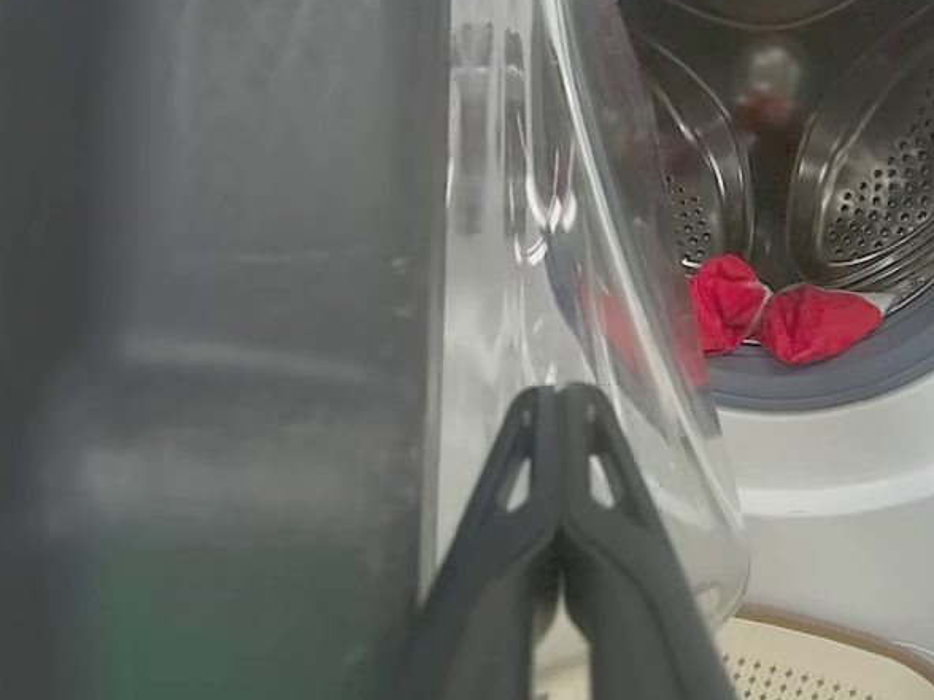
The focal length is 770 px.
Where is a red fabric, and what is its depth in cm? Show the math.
Pixel: (815, 318)
Edge pixels: (760, 325), (877, 325)
Size in pixels = 877 − 760 = 117 px
Actual size ≈ 7.9 cm
Distance from the camera = focal length × actual size ÷ size in pixels = 770 × 7.9 ÷ 117 = 52.0 cm
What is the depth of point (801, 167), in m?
0.79
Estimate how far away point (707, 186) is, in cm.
82.9
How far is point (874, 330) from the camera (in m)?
0.53
